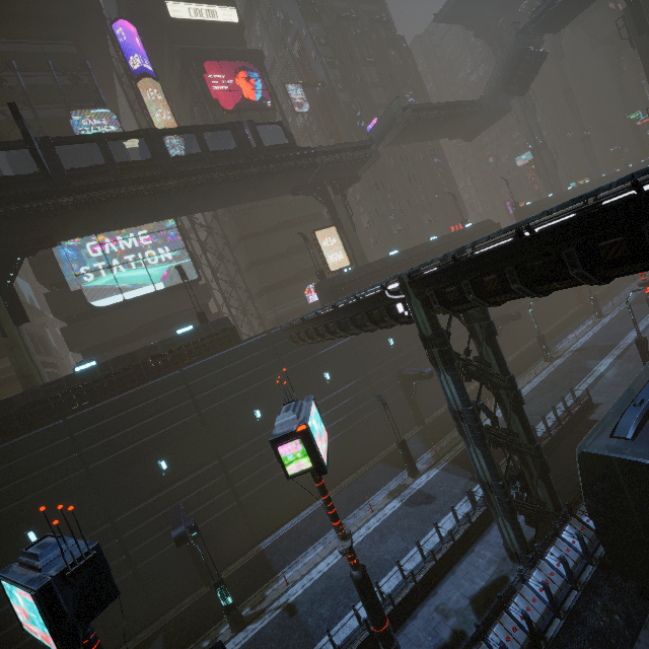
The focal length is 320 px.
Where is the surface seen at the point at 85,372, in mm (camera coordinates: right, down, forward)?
(-13488, 2721, 18328)

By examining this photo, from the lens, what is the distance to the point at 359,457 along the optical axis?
24.4 metres

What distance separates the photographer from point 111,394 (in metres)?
19.0

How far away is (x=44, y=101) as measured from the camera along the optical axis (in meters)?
28.5

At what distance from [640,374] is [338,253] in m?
28.4

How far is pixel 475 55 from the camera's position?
2648 inches

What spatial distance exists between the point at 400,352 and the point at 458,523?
15.0m

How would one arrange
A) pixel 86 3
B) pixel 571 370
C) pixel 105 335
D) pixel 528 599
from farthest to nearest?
pixel 86 3 > pixel 105 335 > pixel 571 370 > pixel 528 599

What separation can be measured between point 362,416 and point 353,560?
14.7m

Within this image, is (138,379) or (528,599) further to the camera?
(138,379)

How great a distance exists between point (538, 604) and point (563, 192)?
50.9 meters

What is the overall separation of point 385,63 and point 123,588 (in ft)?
204

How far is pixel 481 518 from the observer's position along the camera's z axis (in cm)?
1463

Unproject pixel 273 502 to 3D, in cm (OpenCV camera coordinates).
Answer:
(-334, 1159, 2114)

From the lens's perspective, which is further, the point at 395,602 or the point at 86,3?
the point at 86,3

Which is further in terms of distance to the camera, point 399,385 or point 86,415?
point 399,385

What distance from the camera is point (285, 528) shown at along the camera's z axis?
20.7 metres

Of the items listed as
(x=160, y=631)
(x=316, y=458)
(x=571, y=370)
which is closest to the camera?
(x=316, y=458)

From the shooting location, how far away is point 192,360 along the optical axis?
2080 centimetres

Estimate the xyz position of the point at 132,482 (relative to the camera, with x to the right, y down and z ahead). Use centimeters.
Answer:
(-1063, 872, 1795)

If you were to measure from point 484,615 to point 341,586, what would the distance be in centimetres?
622

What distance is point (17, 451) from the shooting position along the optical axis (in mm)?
15898

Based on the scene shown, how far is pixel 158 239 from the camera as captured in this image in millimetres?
29781
